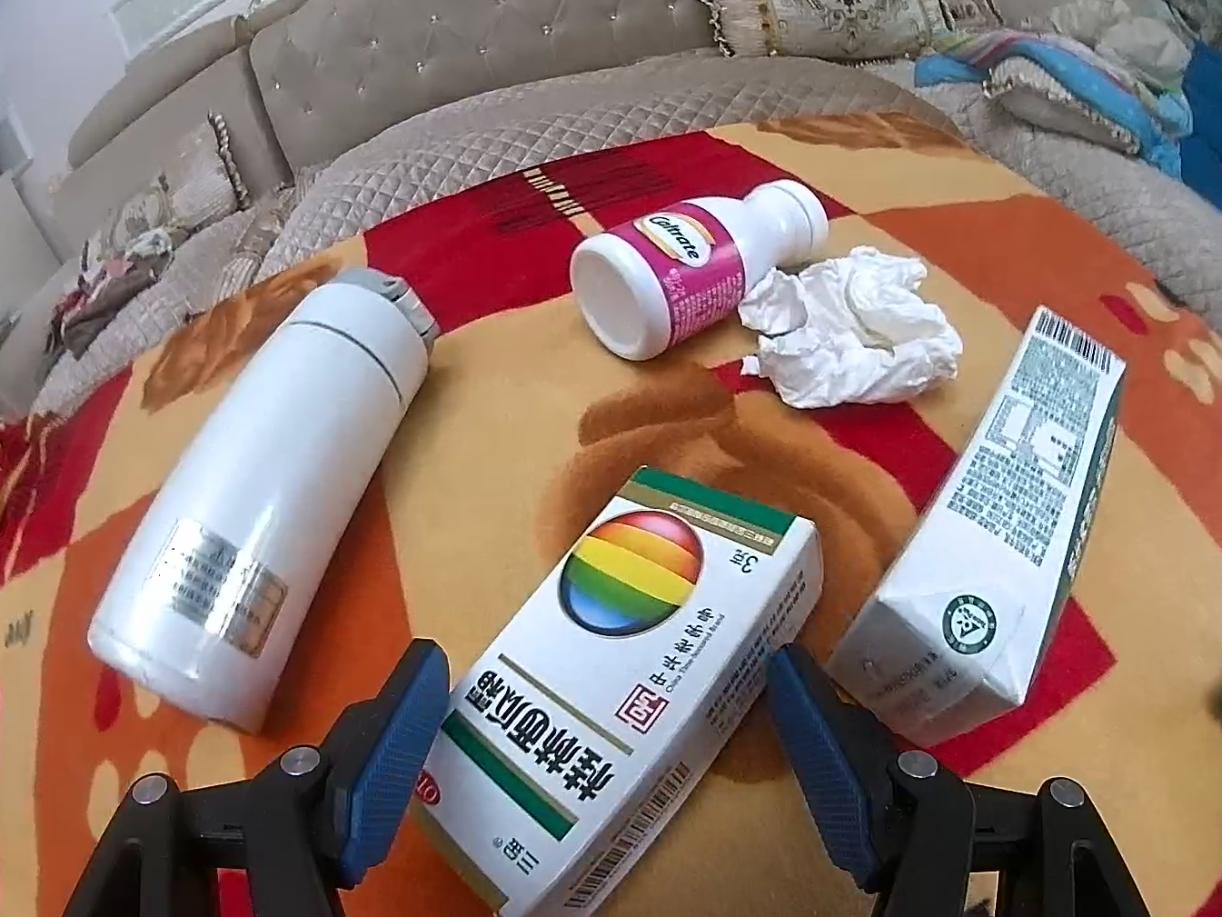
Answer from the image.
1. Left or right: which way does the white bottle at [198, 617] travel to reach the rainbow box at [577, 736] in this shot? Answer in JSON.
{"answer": "right"}
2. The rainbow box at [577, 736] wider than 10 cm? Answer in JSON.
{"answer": false}
